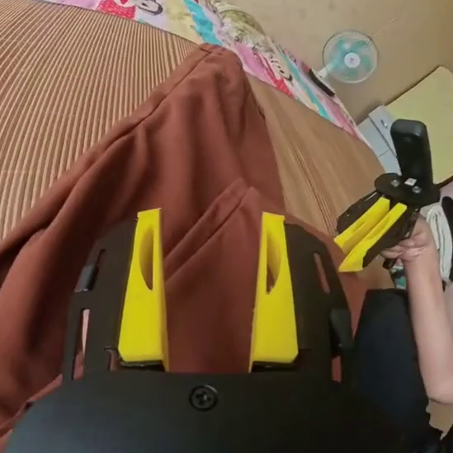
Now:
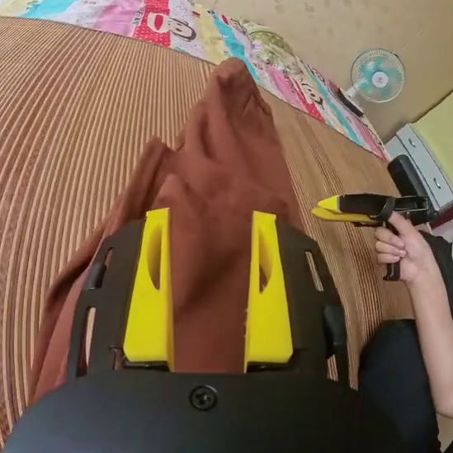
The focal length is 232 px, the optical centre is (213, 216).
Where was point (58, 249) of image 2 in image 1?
[0, 213]
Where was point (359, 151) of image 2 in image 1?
[329, 127]
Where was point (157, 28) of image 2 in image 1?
[122, 2]
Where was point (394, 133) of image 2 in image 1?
[366, 114]
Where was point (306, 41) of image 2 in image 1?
[278, 21]
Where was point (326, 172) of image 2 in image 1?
[293, 143]
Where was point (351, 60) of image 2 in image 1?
[323, 41]
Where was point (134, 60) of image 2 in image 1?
[95, 31]
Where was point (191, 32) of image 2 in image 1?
[157, 7]
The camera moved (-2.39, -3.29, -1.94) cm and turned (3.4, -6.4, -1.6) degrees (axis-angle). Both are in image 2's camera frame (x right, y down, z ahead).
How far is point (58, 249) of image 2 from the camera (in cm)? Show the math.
Same point in image 1: (0, 213)
Lens distortion: too large to triangulate
Depth: about 20.3 cm
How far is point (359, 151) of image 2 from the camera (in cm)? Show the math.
Same point in image 1: (329, 127)
Lens distortion: too large to triangulate
Depth: about 87.6 cm
